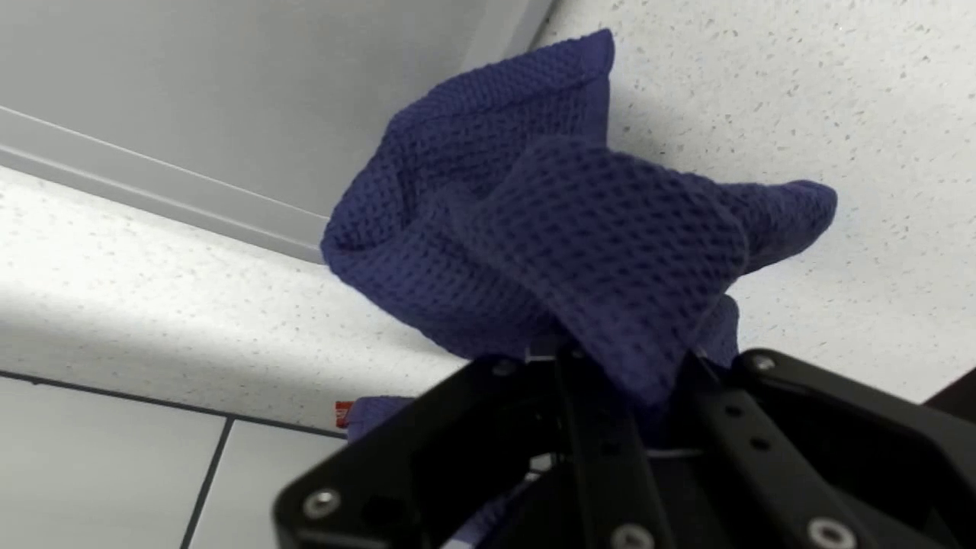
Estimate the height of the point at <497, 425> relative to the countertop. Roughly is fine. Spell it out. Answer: Seven inches.
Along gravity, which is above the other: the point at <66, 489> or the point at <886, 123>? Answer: The point at <66, 489>.
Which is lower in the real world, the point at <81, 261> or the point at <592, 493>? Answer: The point at <81, 261>.
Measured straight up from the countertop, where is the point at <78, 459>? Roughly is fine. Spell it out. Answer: Two inches.
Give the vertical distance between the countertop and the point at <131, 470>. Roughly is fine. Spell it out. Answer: Two inches.
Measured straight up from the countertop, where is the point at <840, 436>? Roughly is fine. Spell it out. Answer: Seven inches.
